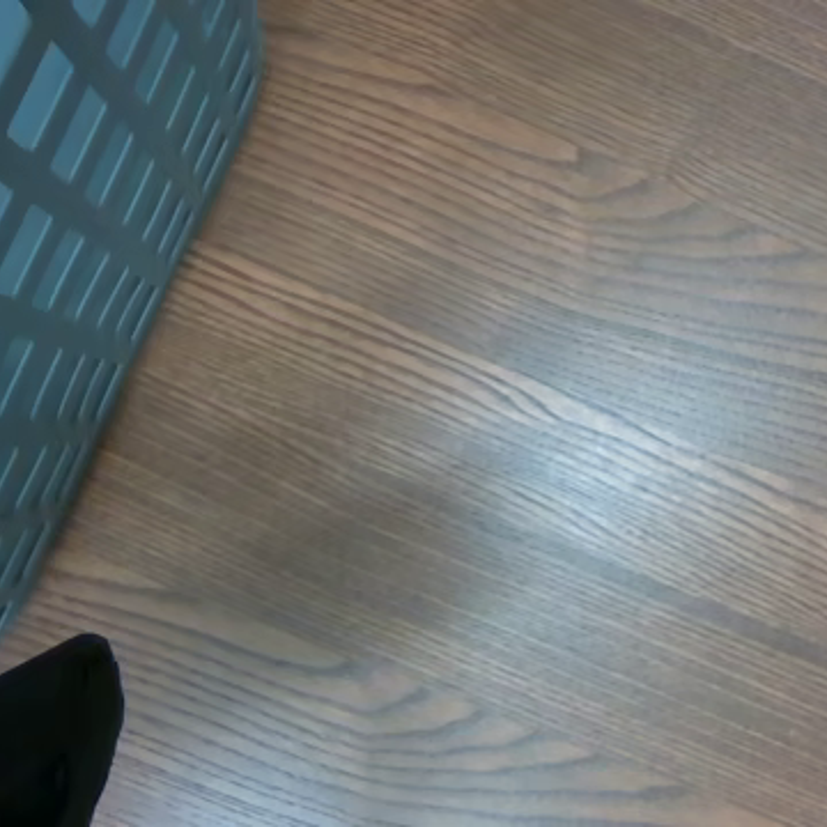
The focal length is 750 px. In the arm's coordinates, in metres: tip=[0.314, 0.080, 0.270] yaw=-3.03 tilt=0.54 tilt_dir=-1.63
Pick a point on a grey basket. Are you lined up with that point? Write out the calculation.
Grey basket: pixel (3, 134)
Spot straight below the gripper: (440, 525)
Error right in the image ≈ -0.111 m
Error up in the image ≈ 0.106 m
Image right, in the arm's axes = (cos(yaw), sin(yaw)) = (cos(-3.03), sin(-3.03)) = (-0.994, -0.111)
Image up, in the arm's axes = (-sin(yaw), cos(yaw)) = (0.111, -0.994)
Move = error right · image right + error up · image up = -0.111 · (-0.994, -0.111) + 0.106 · (0.111, -0.994) = (0.122, -0.093) m
New position = tip + move = (0.314, 0.080) + (0.122, -0.093) = (0.436, -0.013) m
Distance to move = √(0.122² + (-0.093)²) = 0.153 m
Lined up (within 0.02 m)? 0.153 ≥ 0.02, so no
